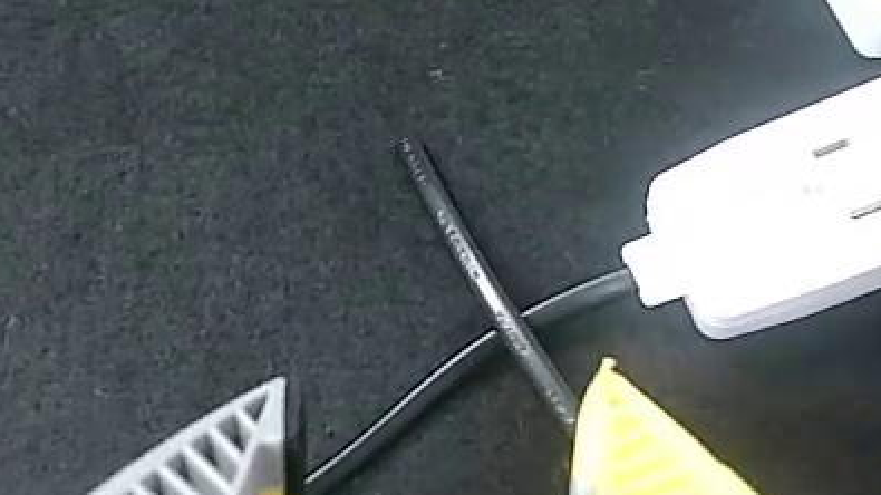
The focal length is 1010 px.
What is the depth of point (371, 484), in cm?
17.5
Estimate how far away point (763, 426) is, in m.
0.169
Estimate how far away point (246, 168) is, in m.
0.204
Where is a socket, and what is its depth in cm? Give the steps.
Pixel: (828, 206)
Edge pixels: (773, 122), (847, 301)
Span in pixels = sqrt((847 - 773)^2 + (301 - 122)^2) = 194 px
Physical span: about 3.1 cm
Distance from the camera = focal length * physical span / span in pixels = 1010 * 3.1 / 194 = 16.1 cm
